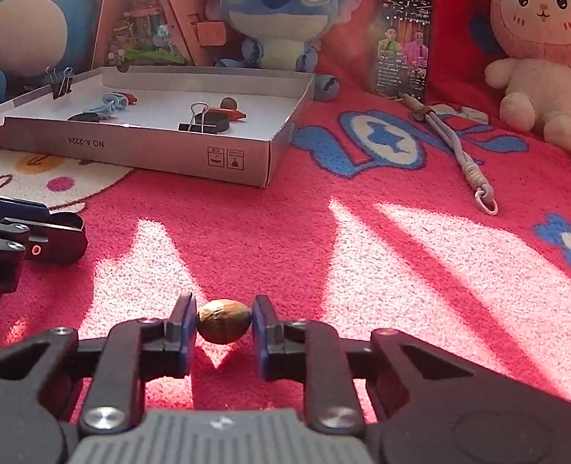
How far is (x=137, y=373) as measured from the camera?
0.228ft

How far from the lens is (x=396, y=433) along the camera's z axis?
0.055 meters

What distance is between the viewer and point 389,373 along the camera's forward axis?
0.078m

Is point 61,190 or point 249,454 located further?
point 61,190

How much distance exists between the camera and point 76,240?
184mm

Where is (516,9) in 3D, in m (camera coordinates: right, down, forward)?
(0.307, -0.269, 0.391)

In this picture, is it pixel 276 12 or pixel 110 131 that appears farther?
pixel 276 12

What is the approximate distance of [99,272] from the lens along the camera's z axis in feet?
0.646

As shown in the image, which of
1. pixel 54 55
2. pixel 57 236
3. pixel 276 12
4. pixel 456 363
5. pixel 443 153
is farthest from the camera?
pixel 54 55

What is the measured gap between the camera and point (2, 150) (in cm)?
31.4

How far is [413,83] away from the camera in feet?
1.648

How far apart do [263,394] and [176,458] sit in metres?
0.102

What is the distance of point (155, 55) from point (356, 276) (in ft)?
1.408

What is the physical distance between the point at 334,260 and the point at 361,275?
0.018m

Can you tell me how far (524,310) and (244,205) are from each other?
0.596ft

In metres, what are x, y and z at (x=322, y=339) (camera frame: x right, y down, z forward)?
(0.009, 0.025, 0.091)

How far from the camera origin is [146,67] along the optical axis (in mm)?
473

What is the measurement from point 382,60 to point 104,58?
39.3 cm

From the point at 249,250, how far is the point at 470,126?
0.323m

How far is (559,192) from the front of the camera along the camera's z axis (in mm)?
299

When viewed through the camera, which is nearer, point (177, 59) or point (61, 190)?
point (61, 190)

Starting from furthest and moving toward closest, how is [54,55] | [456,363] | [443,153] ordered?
[54,55]
[443,153]
[456,363]

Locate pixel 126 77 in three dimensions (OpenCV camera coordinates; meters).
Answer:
(-0.210, -0.208, 0.481)
